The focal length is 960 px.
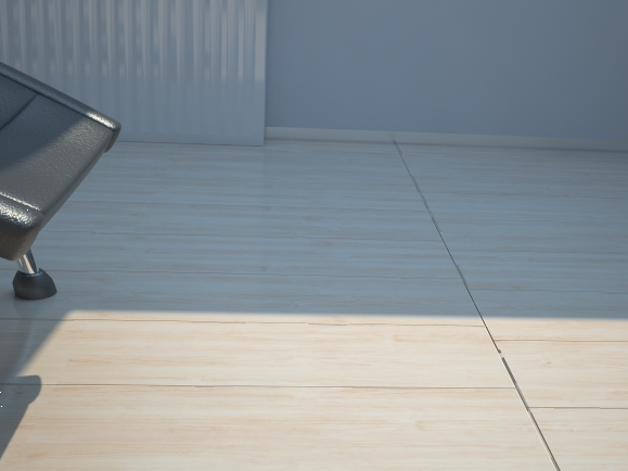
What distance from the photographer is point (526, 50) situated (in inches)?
124

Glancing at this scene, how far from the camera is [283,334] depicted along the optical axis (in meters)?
1.69

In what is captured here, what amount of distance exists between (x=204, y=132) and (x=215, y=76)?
184 millimetres

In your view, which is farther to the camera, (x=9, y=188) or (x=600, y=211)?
(x=600, y=211)

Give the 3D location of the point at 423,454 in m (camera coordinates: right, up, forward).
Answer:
(0.15, -0.30, 1.32)

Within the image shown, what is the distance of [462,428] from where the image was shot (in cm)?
139

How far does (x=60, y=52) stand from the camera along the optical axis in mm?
3008

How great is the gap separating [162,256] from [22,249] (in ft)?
3.13

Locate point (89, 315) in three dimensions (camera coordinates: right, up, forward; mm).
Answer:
(-396, -140, 1746)

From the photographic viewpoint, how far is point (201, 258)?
2052 mm

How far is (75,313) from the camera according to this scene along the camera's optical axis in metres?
1.75

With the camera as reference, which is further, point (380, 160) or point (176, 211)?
point (380, 160)

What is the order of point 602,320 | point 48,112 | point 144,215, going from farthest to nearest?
point 144,215 → point 602,320 → point 48,112

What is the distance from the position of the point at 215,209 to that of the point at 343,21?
40.0 inches

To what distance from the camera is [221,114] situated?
3.08 metres

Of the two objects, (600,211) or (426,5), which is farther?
(426,5)

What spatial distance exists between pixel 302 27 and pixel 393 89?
364 mm

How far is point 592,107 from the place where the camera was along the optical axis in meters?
3.23

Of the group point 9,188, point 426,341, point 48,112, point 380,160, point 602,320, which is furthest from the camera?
point 380,160

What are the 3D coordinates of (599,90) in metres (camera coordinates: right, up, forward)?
(0.97, 0.49, 3.21)

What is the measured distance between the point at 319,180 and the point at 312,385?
1277 millimetres

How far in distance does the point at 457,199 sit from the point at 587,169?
0.63 metres

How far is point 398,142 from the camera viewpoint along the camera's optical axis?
3245 mm
